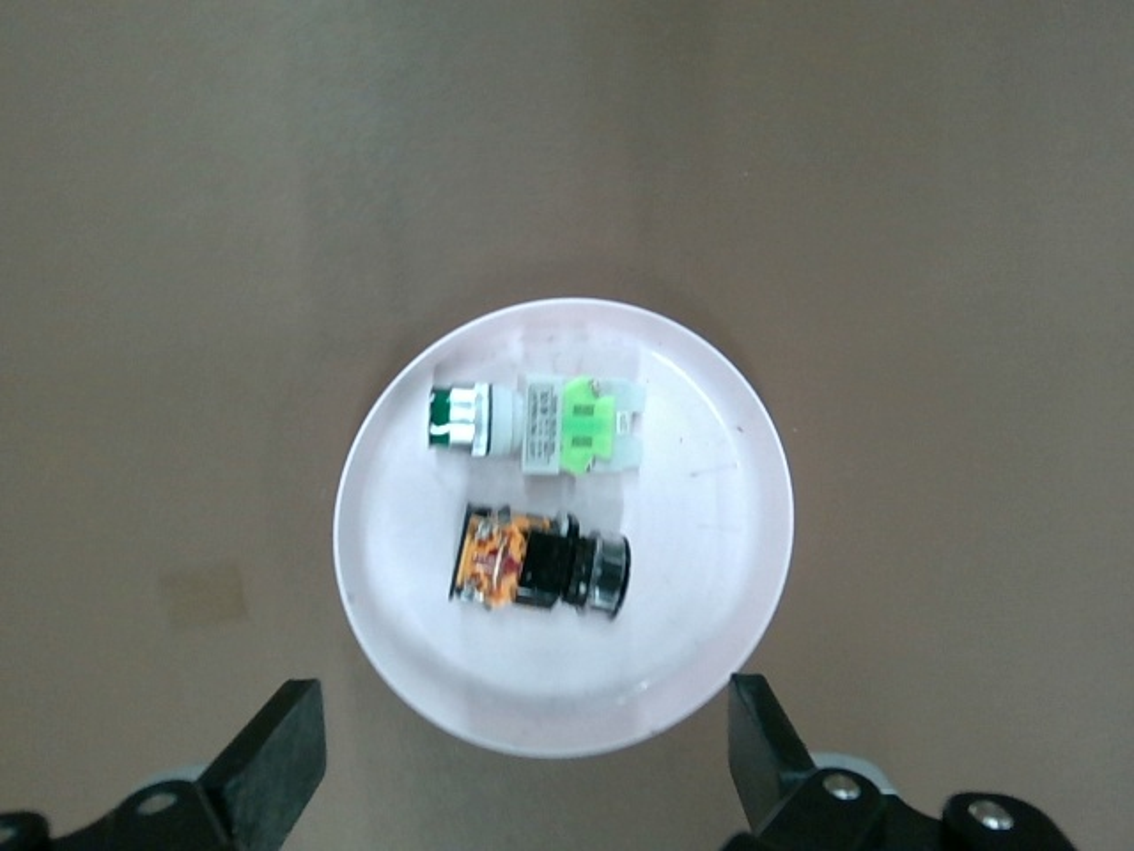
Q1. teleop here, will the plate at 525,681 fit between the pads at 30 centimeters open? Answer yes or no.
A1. yes

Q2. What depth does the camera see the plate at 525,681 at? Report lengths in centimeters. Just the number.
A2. 28.9

